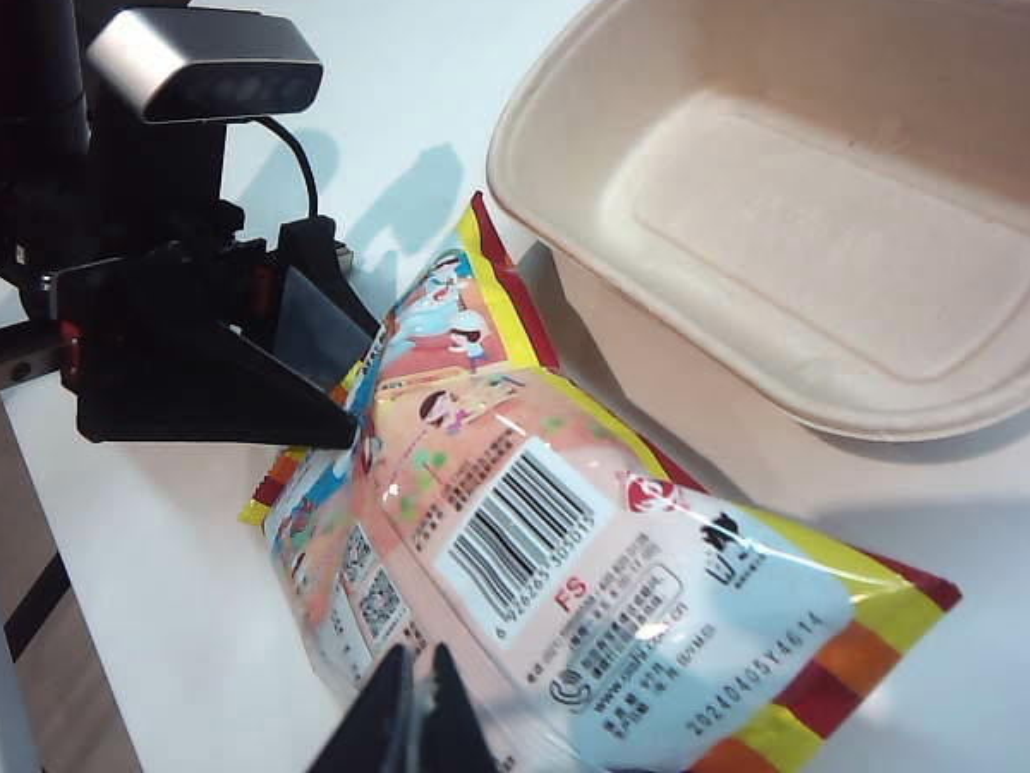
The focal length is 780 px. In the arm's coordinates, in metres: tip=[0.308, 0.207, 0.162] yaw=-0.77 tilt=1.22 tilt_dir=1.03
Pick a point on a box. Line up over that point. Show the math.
Box: at (896, 380)
Where the gripper would land: (633, 744)
Error right in the image: about 0.057 m
Error up in the image: about 0.088 m
Image right, in the arm's axes = (cos(yaw), sin(yaw)) = (cos(-0.77), sin(-0.77)) = (0.718, -0.696)
Image up, in the arm's axes = (-sin(yaw), cos(yaw)) = (0.696, 0.718)
Move = error right * image right + error up * image up = 0.057 * (0.718, -0.696) + 0.088 * (0.696, 0.718) = (0.102, 0.024) m
Goal = tip + move = (0.308, 0.207) + (0.102, 0.024) = (0.410, 0.231) m
Length of the move = sqrt(0.102^2 + 0.024^2) = 0.105 m
Lined up already (within 0.02 m)? 0.105 >= 0.02, so no
